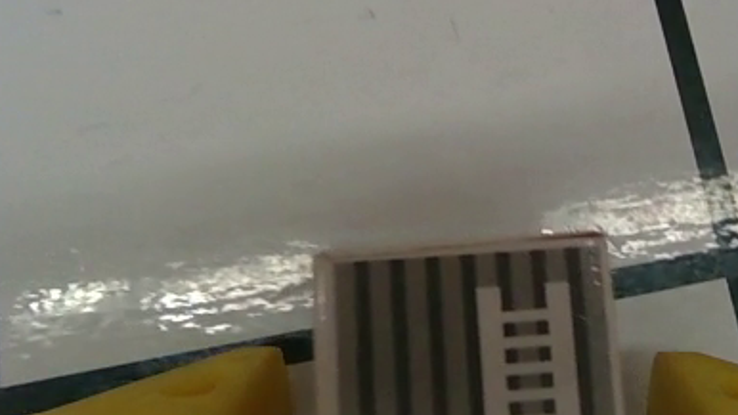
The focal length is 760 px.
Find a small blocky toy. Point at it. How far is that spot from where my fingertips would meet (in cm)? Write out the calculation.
Where the fingertips would meet: pixel (468, 386), depth ≈ 9.4 cm
Small blocky toy: pixel (471, 393), depth ≈ 6.3 cm
Ahead = object depth - fingertip depth = 6.3 - 9.4 = -3.1 cm
Right of the fingertips ≈ 0.0 cm
Down from the fingertips ≈ -1.1 cm
Total distance = sqrt(ahead^2 + right^2 + down^2) = sqrt((-3.1)^2 + 0.0^2 + (-1.1)^2) = 3.3 cm
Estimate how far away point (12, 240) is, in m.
0.10
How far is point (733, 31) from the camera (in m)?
0.11
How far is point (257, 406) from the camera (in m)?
0.08
